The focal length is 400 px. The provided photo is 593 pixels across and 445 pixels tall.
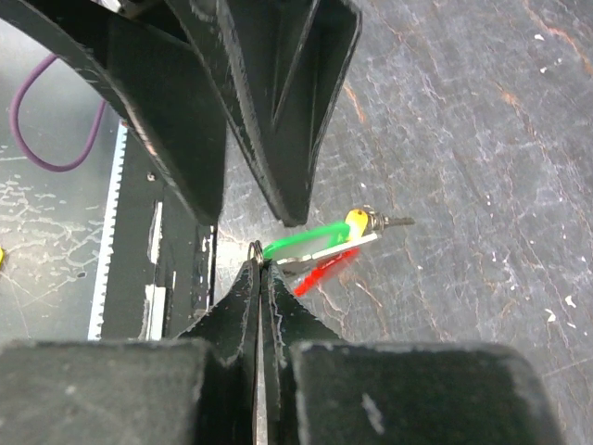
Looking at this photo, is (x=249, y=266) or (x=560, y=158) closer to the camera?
(x=249, y=266)

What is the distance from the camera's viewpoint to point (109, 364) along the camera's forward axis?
31 mm

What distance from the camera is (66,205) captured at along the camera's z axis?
44.7 centimetres

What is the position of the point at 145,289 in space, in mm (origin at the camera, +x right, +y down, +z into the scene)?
(-160, 72, 414)

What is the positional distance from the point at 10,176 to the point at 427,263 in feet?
1.62

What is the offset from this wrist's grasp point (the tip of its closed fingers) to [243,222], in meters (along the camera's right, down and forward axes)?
(-0.046, -0.017, 0.289)

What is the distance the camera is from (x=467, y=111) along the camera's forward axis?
47.2cm

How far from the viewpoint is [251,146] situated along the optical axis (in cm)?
13.0

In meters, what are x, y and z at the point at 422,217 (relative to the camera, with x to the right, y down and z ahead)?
(0.132, -0.005, 0.435)

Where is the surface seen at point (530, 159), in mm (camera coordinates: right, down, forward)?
(252, -68, 451)

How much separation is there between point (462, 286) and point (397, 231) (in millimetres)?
82

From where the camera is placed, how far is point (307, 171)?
15.0cm

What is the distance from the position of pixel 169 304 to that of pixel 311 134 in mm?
318

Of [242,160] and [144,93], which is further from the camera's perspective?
[242,160]

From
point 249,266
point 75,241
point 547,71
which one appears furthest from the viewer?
point 547,71

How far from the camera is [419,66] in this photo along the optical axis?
49.4 centimetres

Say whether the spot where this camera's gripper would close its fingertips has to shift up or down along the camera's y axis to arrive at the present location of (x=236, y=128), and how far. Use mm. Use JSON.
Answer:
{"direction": "up", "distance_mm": 48}

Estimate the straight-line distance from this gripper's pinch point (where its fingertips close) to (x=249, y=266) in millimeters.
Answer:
15

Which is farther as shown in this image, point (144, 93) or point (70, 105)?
point (70, 105)

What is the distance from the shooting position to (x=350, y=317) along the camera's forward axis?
0.40m

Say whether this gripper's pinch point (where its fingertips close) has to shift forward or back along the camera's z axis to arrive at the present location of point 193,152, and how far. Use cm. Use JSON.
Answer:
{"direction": "forward", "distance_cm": 2.2}

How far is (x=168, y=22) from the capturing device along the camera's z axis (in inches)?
6.24

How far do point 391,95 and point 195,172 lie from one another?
1.217 ft

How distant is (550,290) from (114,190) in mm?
473

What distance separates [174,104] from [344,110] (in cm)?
34.1

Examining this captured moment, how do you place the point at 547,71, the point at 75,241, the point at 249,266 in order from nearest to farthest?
the point at 249,266
the point at 75,241
the point at 547,71

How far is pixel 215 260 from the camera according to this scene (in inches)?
16.76
